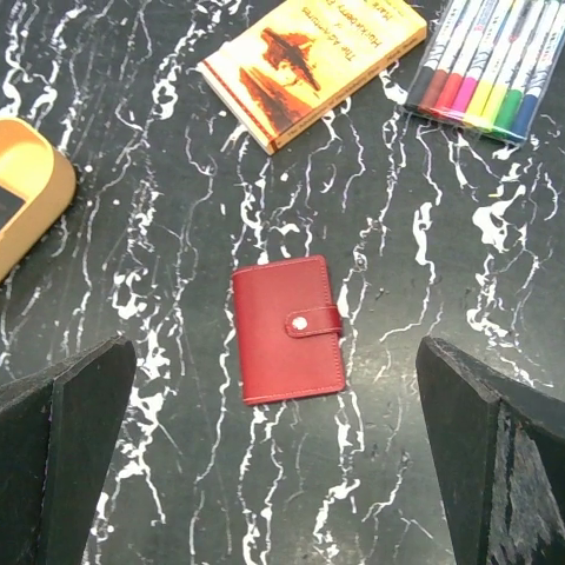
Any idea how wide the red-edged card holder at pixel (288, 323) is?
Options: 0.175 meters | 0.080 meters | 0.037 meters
0.080 meters
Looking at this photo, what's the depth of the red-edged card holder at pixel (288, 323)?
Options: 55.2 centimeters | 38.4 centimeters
38.4 centimeters
